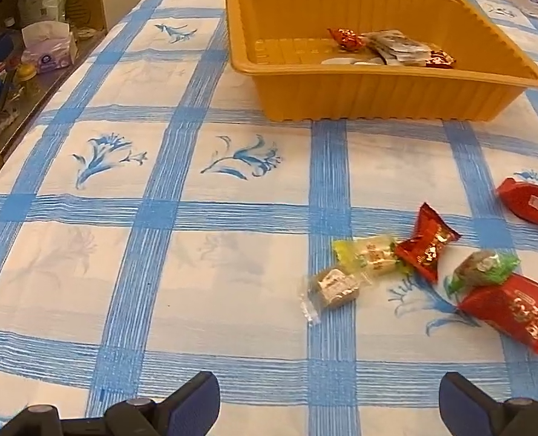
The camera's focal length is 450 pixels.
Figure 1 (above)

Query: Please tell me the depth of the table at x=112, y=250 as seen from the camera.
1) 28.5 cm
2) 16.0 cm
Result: 1) 28.5 cm
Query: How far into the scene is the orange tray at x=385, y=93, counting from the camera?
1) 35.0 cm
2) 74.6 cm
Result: 1) 35.0 cm
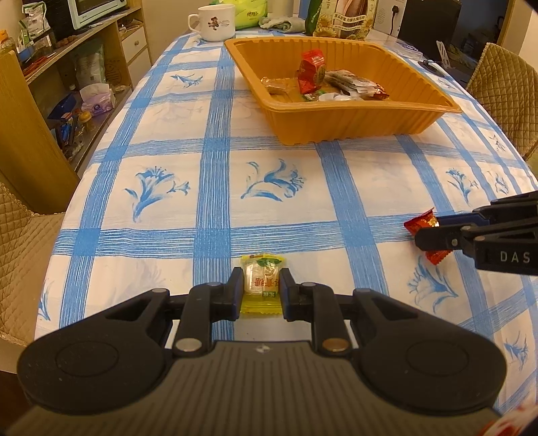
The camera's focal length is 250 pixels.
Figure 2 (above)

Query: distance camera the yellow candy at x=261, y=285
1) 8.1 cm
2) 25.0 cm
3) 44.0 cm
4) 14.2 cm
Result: 4) 14.2 cm
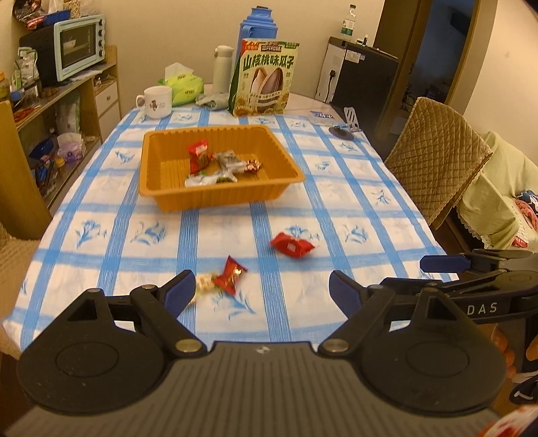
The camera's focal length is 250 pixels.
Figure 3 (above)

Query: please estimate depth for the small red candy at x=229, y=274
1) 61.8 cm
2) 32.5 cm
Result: 2) 32.5 cm
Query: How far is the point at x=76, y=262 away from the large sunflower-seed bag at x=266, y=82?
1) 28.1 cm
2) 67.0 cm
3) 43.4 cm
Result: 2) 67.0 cm
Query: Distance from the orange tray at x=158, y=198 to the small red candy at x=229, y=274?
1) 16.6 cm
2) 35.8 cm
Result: 1) 16.6 cm
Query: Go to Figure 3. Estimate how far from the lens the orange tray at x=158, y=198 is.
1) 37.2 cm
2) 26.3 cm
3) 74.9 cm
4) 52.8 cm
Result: 1) 37.2 cm
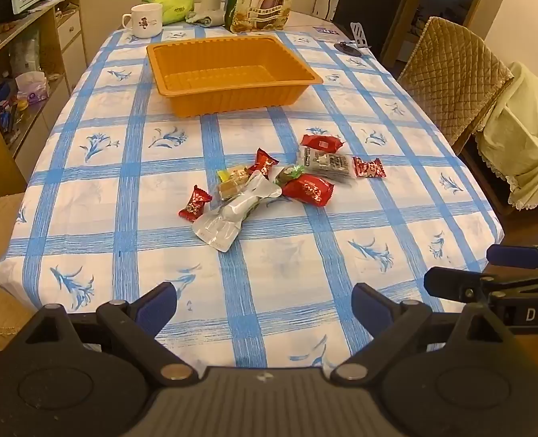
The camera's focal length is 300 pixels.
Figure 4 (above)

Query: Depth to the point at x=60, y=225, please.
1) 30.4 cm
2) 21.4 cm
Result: 1) 30.4 cm
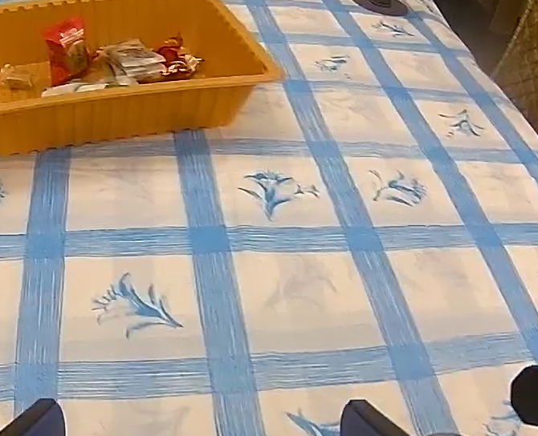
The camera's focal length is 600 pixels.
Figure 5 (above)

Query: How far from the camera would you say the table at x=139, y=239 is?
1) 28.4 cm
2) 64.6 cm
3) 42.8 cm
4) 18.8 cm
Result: 3) 42.8 cm
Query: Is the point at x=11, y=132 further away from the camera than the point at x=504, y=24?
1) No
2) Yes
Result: 1) No
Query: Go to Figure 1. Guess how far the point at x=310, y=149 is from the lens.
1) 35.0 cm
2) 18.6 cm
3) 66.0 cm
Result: 1) 35.0 cm
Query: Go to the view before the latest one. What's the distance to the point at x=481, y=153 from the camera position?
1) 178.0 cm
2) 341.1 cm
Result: 1) 178.0 cm
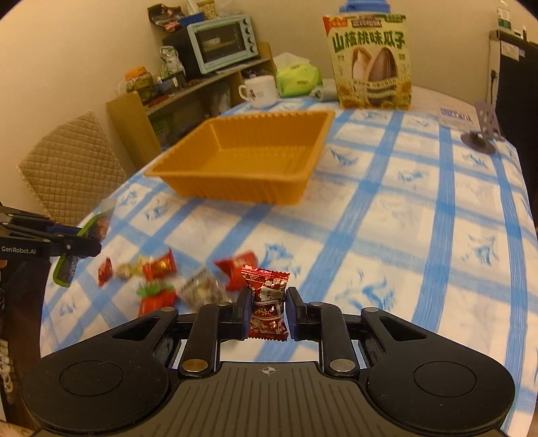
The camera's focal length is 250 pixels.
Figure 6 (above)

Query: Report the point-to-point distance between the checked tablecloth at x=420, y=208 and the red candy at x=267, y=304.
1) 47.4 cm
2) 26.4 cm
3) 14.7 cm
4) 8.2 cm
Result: 2) 26.4 cm
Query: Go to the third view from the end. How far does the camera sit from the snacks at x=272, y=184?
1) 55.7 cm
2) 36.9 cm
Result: 2) 36.9 cm
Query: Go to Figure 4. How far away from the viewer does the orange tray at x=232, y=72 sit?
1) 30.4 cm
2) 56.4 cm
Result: 2) 56.4 cm
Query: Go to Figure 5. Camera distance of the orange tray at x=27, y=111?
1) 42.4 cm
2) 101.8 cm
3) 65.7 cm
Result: 1) 42.4 cm
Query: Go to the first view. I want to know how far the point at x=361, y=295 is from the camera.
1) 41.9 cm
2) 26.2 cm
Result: 2) 26.2 cm
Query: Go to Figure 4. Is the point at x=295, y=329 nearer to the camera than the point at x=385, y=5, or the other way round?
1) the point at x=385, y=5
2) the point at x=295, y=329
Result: 2) the point at x=295, y=329
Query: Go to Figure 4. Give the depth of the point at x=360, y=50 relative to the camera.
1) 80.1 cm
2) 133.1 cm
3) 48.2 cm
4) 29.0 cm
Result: 1) 80.1 cm
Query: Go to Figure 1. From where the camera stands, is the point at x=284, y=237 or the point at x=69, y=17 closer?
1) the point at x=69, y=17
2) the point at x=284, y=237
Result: 2) the point at x=284, y=237
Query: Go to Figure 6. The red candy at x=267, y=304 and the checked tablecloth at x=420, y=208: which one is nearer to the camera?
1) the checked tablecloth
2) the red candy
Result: 2) the red candy
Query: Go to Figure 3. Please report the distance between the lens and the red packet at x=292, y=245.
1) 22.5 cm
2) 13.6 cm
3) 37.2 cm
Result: 3) 37.2 cm
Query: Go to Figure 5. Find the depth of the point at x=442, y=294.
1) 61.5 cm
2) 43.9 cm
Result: 2) 43.9 cm
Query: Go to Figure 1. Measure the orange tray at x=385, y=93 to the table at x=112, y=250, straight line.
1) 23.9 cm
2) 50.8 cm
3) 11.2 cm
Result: 1) 23.9 cm
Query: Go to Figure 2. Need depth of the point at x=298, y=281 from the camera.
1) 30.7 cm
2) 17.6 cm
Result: 2) 17.6 cm
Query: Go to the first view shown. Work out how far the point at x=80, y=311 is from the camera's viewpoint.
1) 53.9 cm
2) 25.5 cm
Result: 2) 25.5 cm
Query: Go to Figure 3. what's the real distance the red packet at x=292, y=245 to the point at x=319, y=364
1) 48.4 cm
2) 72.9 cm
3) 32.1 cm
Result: 3) 32.1 cm
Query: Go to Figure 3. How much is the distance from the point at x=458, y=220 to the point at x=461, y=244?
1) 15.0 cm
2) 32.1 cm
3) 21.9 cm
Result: 3) 21.9 cm
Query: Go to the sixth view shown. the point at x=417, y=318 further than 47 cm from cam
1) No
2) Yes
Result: 1) No
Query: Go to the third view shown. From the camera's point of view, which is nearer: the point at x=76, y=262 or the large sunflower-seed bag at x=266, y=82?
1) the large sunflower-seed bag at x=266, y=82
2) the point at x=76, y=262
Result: 2) the point at x=76, y=262
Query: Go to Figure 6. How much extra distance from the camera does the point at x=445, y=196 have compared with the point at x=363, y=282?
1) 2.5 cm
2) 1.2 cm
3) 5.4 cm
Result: 3) 5.4 cm
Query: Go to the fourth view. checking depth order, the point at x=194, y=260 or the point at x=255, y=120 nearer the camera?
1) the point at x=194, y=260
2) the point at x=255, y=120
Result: 1) the point at x=194, y=260
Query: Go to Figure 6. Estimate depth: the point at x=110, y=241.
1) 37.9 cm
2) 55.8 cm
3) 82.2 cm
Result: 1) 37.9 cm
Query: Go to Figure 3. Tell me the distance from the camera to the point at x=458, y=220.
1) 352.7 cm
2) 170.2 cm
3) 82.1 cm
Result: 2) 170.2 cm
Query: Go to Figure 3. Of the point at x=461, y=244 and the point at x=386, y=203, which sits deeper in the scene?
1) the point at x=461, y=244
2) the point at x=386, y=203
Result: 1) the point at x=461, y=244
